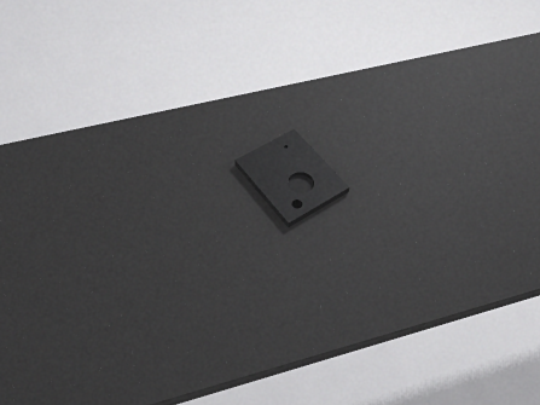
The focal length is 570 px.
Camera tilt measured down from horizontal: 55°
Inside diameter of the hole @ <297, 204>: 18 millimeters
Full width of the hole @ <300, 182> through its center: 44 millimeters
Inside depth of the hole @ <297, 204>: 12 millimeters
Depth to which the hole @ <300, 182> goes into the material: 8 millimeters
